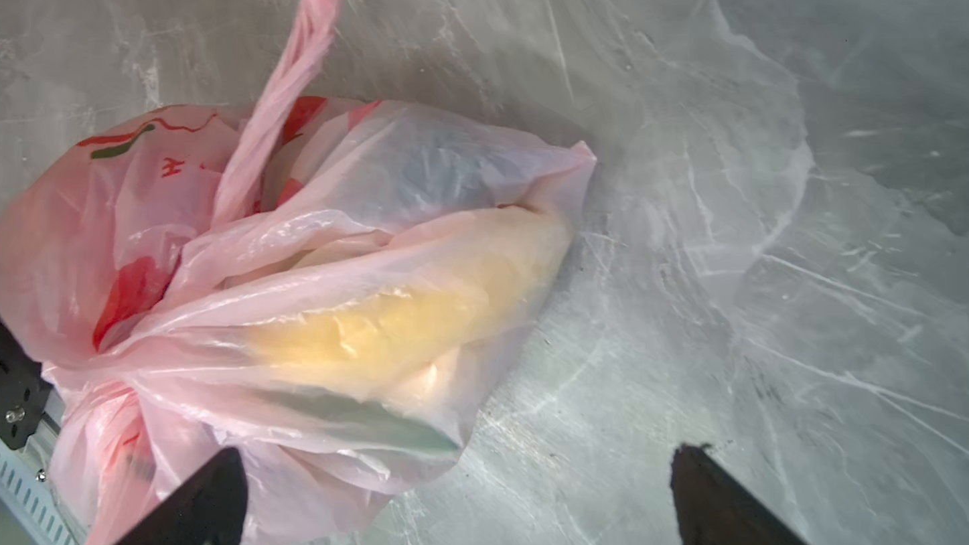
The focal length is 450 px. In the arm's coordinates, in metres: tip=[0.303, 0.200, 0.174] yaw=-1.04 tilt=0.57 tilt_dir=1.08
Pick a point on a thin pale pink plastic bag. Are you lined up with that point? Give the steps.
Thin pale pink plastic bag: at (274, 285)
Spot straight below the gripper: (546, 313)
Gap right in the picture: about -0.087 m
Gap up in the picture: about 0.026 m
Picture right, in the arm's axes = (cos(yaw), sin(yaw)) = (cos(-1.04), sin(-1.04)) = (0.506, -0.862)
Picture up, in the arm's axes = (-sin(yaw), cos(yaw)) = (0.862, 0.506)
Move = gap right * picture right + gap up * picture up = -0.087 * (0.506, -0.862) + 0.026 * (0.862, 0.506) = (-0.022, 0.088) m
New position = tip + move = (0.303, 0.200) + (-0.022, 0.088) = (0.281, 0.288) m
Length of the move = sqrt((-0.022)^2 + 0.088^2) = 0.091 m
Lined up (within 0.02 m)? 0.091 >= 0.02, so no
